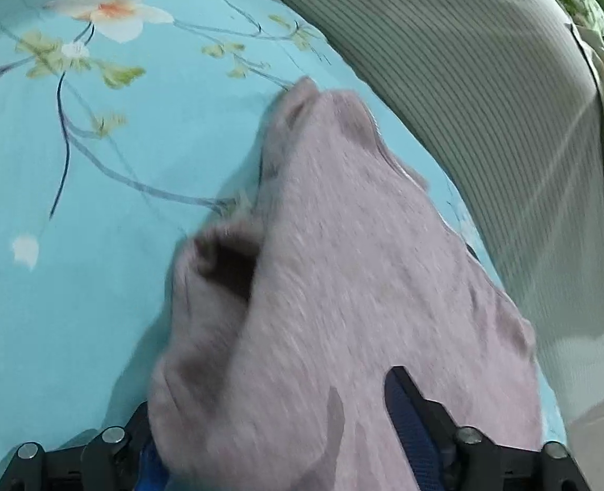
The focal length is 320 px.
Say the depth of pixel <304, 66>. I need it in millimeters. 283 millimeters.
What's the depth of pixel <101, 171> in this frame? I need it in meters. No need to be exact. 0.10 meters.
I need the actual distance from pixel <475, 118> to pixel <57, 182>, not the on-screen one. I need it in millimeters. 453 millimeters.
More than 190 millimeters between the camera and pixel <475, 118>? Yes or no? Yes.
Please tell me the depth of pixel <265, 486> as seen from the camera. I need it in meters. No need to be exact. 0.07 meters.
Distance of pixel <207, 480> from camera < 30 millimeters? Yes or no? No.
